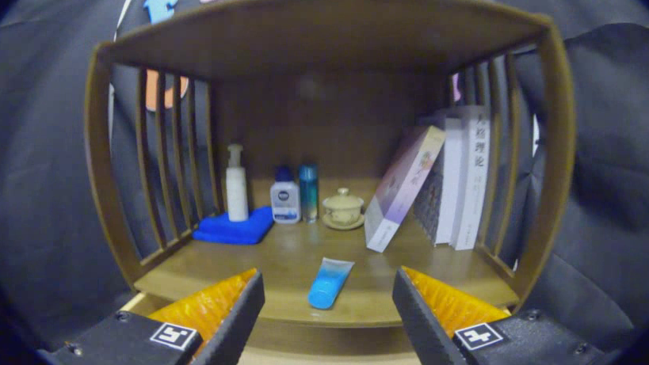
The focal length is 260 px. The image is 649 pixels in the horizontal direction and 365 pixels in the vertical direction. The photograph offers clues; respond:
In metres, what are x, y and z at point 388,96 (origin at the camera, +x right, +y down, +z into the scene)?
(0.119, -0.185, 0.443)

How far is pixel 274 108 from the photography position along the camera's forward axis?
1.511 feet

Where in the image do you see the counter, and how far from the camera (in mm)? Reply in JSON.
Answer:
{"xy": [286, 257], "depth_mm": 380}

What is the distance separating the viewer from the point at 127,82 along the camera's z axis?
702 mm

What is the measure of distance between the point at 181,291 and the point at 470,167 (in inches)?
17.18

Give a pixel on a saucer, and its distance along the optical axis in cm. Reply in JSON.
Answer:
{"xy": [354, 225], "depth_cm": 45.6}

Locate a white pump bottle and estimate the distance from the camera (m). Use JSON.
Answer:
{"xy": [235, 184], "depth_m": 0.455}

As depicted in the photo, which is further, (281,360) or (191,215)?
(191,215)

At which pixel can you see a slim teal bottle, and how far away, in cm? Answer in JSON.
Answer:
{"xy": [309, 192], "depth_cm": 46.9}

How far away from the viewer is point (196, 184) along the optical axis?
45.1cm

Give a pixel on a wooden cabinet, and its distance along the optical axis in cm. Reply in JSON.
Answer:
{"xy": [326, 28], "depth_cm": 27.1}

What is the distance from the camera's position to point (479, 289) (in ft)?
0.822

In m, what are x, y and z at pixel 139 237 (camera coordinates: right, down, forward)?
(-0.756, 0.265, 0.808)

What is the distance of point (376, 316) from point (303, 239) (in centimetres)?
23.0

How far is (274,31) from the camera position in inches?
10.56

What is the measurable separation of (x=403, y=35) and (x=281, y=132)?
294 mm

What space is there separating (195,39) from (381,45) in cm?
26.8

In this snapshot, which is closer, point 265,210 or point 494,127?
point 494,127

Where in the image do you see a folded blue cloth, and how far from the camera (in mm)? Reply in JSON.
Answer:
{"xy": [234, 230], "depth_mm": 440}

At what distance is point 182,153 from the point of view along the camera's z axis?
15.68 inches

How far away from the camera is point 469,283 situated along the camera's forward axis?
10.56 inches

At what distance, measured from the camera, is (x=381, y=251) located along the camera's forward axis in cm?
37.7

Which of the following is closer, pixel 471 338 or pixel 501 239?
pixel 471 338
